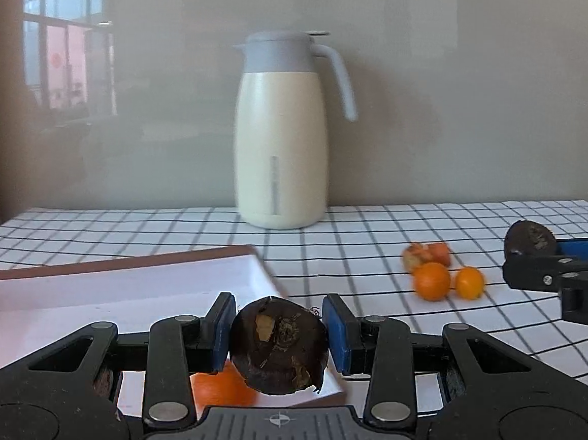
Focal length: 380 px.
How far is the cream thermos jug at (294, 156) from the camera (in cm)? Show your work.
Physical size ≈ 27.1 cm
Edge pixels: (292, 227), (299, 32)
Size in pixels = sqrt((299 - 292)^2 + (227 - 32)^2) = 195 px
Depth = focal length * physical size / size in pixels = 380 * 27.1 / 195 = 52.8 cm
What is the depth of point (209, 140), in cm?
61.9
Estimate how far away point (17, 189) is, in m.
0.647
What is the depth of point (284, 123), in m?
0.492
